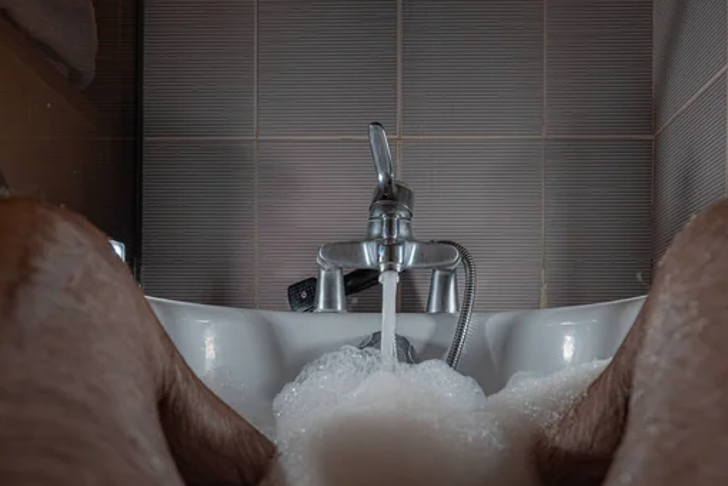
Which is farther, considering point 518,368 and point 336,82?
point 336,82

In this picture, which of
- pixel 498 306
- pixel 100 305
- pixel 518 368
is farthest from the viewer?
pixel 498 306

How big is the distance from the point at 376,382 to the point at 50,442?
45 centimetres

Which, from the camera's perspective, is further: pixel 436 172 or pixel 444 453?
pixel 436 172

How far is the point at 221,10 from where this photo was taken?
1271 mm

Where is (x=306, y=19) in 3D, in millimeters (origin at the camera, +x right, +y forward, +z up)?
(-95, 1260, 366)

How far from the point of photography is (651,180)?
1225mm

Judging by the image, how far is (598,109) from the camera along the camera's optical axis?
1.24m

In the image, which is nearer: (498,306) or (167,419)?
(167,419)

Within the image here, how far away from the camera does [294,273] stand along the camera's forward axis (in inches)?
48.9

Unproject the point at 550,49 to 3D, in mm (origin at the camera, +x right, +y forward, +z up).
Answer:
(301, 1237, 312)

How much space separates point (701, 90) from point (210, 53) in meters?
0.76

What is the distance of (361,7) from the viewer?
125cm

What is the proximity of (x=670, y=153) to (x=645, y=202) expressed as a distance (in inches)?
4.1

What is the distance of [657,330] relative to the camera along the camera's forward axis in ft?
1.08

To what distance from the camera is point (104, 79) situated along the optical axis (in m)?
1.15

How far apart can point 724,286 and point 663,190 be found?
0.93 meters

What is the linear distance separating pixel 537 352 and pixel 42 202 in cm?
73

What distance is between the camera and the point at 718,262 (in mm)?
318

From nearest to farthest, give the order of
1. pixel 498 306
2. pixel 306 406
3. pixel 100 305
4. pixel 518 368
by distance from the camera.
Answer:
1. pixel 100 305
2. pixel 306 406
3. pixel 518 368
4. pixel 498 306

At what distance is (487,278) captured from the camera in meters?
1.22

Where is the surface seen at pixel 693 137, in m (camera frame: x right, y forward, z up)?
(0.45, 1.05, 0.14)

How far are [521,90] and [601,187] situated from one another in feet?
0.66
